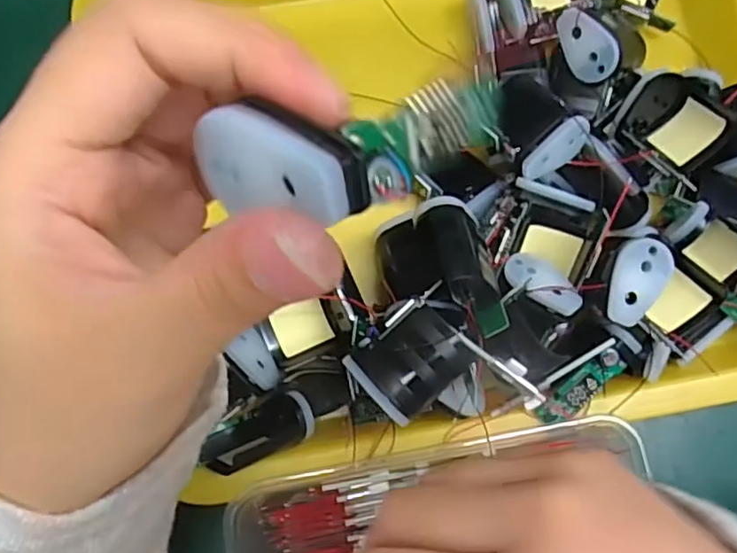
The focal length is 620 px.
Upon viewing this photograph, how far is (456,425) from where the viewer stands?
0.876ft

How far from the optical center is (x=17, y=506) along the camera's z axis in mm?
127

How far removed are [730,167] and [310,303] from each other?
0.210m

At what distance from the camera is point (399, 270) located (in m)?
0.288

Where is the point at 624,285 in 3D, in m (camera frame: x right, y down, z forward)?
(0.103, 0.004, 0.250)

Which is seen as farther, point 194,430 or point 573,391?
point 573,391

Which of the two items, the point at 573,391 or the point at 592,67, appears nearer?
the point at 573,391

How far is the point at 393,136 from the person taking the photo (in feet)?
0.352

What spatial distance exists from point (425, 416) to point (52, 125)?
0.656 ft

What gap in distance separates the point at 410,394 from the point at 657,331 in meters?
0.110

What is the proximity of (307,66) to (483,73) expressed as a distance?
22.8 centimetres

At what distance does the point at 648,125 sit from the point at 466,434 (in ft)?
0.536

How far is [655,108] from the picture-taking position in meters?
0.281

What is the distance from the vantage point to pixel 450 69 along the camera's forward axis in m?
0.315

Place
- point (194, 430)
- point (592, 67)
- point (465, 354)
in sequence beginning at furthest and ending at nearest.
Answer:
1. point (592, 67)
2. point (465, 354)
3. point (194, 430)

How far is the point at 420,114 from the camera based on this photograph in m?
0.110

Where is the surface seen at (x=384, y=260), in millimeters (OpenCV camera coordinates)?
(8, -8, 290)

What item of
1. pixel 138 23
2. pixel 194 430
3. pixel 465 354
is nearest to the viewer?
pixel 138 23

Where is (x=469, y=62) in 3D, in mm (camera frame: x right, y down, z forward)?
(51, -108, 316)

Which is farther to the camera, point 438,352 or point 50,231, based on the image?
point 438,352

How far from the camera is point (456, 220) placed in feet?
0.832

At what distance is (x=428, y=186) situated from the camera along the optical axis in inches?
11.75

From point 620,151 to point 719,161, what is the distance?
2.38 inches
